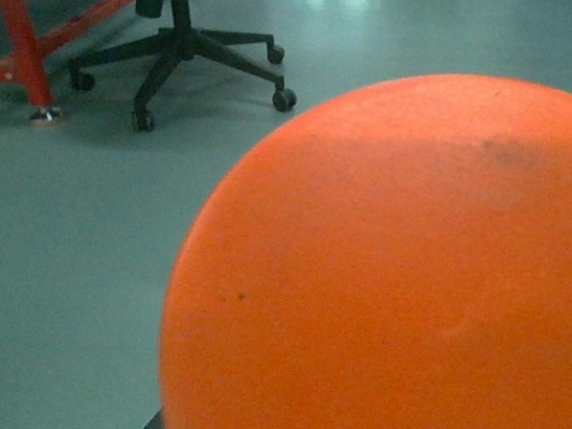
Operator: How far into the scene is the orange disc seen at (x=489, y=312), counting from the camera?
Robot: 68 mm
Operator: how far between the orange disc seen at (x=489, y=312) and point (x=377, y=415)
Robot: 19 mm
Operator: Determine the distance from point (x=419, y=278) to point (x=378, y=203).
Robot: 13 mm
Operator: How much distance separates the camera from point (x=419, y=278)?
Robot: 72 mm
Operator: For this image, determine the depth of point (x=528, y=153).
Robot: 82 mm
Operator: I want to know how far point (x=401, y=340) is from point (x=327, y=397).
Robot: 11 mm
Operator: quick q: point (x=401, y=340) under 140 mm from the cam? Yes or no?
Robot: yes
